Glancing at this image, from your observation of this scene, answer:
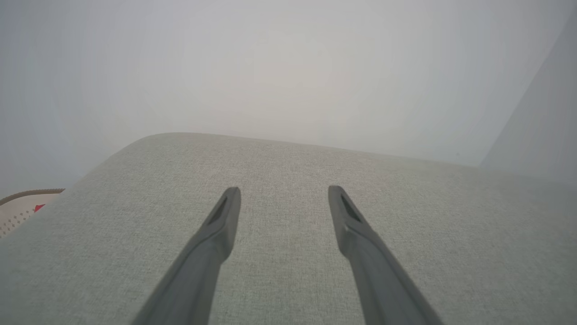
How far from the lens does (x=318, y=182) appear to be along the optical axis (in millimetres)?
338

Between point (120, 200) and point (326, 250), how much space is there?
26.3 centimetres

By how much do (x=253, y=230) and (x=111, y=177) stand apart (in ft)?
0.810

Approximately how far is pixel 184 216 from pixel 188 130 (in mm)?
488

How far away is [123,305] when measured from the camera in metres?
0.172

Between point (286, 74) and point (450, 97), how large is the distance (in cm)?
47.2

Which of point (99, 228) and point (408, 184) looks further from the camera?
point (408, 184)

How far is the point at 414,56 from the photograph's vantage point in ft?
1.901

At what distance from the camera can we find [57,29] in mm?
549

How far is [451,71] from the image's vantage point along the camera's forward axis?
0.597 m

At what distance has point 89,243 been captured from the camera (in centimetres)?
21.9

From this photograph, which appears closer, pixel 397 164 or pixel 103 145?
pixel 397 164

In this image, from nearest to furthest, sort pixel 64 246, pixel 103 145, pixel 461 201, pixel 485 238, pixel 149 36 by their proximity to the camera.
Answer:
pixel 64 246
pixel 485 238
pixel 461 201
pixel 149 36
pixel 103 145

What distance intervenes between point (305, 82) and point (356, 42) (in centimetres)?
16.0

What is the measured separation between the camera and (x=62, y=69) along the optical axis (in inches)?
23.58

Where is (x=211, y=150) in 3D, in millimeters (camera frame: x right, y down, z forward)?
(-146, -6, 409)

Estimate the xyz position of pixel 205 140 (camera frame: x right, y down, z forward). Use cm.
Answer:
(-17.4, -2.9, 45.4)

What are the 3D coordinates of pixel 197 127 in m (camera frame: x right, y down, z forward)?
(-0.285, -0.082, 0.678)

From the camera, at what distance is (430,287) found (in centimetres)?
21.2

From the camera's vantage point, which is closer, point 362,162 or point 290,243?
point 290,243

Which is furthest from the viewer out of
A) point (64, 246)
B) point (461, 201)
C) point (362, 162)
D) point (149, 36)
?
point (149, 36)

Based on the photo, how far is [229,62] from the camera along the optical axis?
59.1cm

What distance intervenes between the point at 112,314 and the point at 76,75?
0.738 meters
